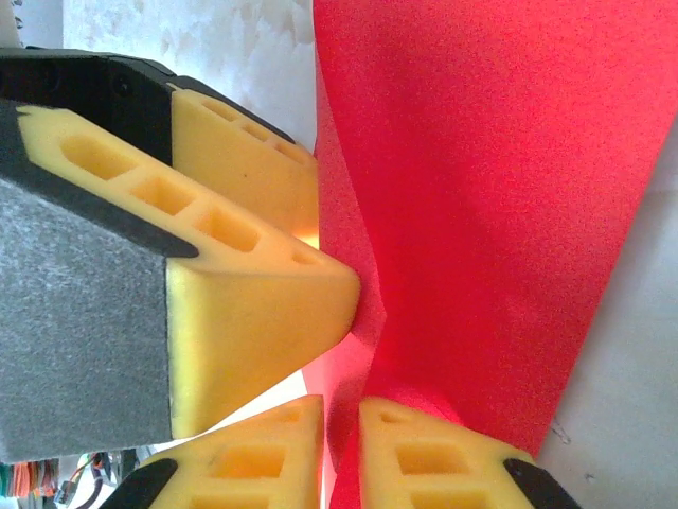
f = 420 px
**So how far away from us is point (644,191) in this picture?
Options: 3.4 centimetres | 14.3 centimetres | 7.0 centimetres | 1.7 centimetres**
7.0 centimetres

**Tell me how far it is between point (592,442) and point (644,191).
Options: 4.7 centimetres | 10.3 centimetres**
4.7 centimetres

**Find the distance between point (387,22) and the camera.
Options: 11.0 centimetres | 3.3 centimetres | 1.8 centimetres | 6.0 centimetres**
11.0 centimetres

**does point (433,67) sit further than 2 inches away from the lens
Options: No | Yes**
Yes

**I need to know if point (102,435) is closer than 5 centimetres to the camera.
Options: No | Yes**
No

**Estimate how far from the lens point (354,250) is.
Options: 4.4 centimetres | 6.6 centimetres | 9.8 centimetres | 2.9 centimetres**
9.8 centimetres

